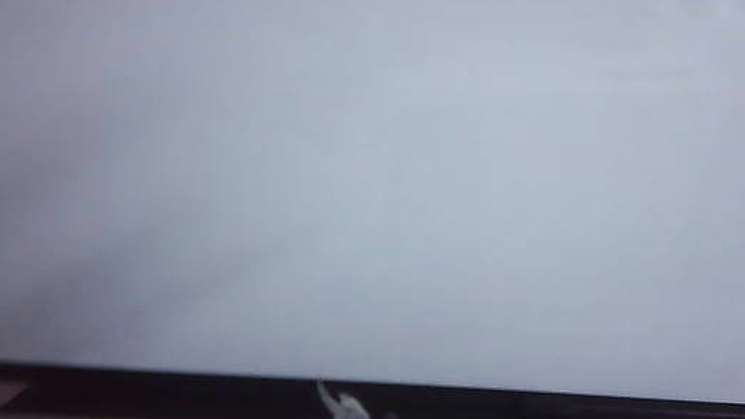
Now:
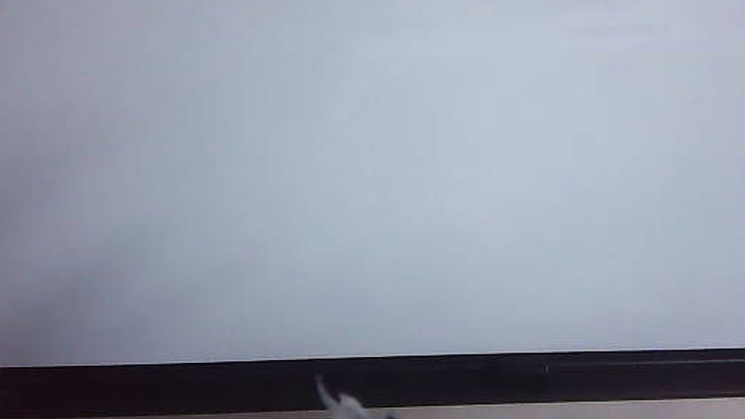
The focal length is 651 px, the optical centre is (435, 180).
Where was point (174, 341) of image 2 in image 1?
[187, 352]
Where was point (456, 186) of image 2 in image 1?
[475, 216]
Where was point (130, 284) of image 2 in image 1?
[149, 291]
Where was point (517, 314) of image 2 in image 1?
[527, 350]
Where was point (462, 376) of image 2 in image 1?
[469, 409]
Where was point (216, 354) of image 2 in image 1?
[226, 368]
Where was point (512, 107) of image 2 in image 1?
[535, 142]
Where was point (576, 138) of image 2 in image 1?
[596, 177]
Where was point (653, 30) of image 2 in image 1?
[678, 76]
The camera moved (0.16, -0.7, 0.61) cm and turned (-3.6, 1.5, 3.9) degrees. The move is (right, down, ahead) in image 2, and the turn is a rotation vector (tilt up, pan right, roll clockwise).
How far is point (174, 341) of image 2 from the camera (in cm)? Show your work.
Match in image 1: (187, 352)
Lens distortion: small
With the camera's turn undone = (187, 352) rotated by (3.6, -1.5, -3.9) degrees = (182, 327)
Parallax in y = 327 − 341 = -14 px
Pixels from centre = 327 − 180 = 147 px
Depth = (focal length × move down − pixels from centre × move ahead) / parallax = (651 × (-0.7) − 147 × 0.61) / (-14) = (-455.7 − 89.67) / (-14) = -545.37 / (-14) = 39.0 cm
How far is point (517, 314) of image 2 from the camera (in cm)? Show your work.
Match in image 1: (527, 350)
Lens distortion: small
With the camera's turn undone = (527, 350) rotated by (3.6, -1.5, -3.9) degrees = (518, 301)
Parallax in y = 301 − 314 = -13 px
Pixels from centre = 301 − 180 = 121 px
Depth = (focal length × move down − pixels from centre × move ahead) / parallax = (651 × (-0.7) − 121 × 0.61) / (-13) = (-455.7 − 73.81) / (-13) = -529.51 / (-13) = 40.7 cm
